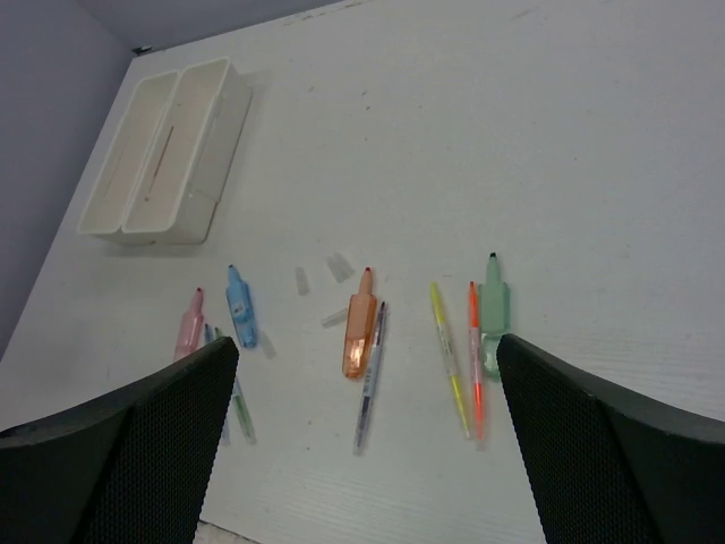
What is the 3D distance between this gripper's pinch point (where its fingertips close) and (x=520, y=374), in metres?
0.050

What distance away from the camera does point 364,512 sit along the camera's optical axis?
0.383 meters

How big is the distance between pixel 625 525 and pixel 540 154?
1.349ft

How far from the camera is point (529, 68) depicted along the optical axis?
0.472 metres

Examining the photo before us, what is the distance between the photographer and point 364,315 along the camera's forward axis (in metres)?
0.438

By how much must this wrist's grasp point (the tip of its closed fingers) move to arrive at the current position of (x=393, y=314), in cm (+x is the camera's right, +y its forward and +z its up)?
(2.3, 28.8, -1.7)

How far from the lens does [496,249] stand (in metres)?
0.416

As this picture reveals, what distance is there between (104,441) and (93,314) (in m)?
0.665

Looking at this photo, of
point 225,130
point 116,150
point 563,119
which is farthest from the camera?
point 116,150

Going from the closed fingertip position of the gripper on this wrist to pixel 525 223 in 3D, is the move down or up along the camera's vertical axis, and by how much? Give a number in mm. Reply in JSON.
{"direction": "up", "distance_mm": 69}

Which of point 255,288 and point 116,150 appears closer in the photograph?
point 255,288

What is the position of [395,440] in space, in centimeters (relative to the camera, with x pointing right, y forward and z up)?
(2.2, 39.3, -14.2)

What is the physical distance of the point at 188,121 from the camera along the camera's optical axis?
664 mm

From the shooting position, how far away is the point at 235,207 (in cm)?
58.8

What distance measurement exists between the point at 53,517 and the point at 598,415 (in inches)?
3.58

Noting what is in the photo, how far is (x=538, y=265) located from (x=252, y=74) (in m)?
0.532

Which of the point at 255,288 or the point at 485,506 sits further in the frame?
the point at 255,288

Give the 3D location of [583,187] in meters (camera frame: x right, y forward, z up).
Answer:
(0.193, 0.402, 0.083)

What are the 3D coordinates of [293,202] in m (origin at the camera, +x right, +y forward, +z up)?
(-0.095, 0.547, 0.094)

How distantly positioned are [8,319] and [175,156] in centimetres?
41.5

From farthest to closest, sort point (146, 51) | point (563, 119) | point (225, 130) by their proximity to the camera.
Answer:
point (146, 51)
point (225, 130)
point (563, 119)

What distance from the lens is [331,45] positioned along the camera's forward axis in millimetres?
624

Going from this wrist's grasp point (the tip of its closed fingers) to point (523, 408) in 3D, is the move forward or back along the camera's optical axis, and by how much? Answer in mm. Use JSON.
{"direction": "back", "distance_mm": 27}

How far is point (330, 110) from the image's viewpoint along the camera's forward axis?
0.577 metres

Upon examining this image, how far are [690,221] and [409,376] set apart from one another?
0.267m

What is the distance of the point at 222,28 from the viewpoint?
2.567 ft

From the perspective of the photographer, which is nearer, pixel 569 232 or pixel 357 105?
pixel 569 232
